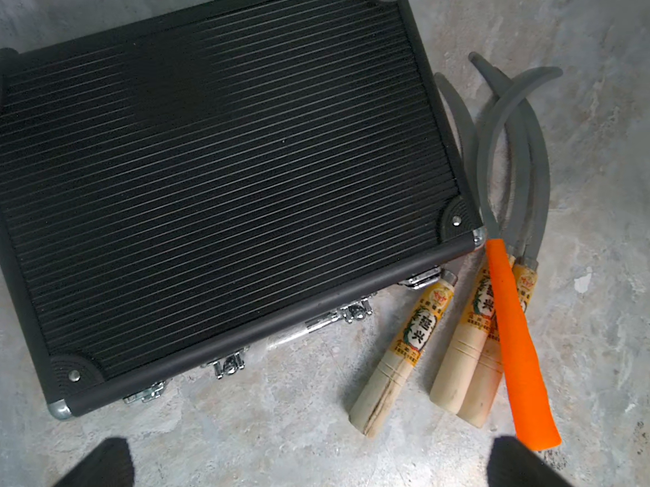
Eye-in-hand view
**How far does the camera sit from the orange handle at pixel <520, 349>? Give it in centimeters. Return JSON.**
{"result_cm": 28.7}

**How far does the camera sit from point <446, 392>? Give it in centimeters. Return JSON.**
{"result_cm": 29.8}

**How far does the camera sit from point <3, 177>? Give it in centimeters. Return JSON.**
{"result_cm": 20.8}

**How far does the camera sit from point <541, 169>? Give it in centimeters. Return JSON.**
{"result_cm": 33.5}

